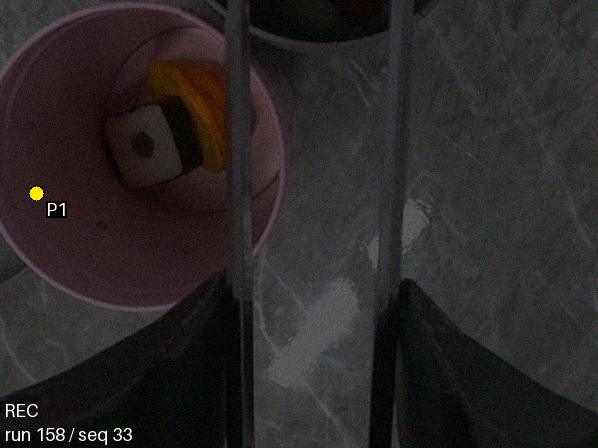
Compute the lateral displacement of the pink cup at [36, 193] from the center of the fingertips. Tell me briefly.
11 cm to the left or so.
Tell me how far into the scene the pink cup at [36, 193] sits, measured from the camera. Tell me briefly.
Maybe 24 cm.
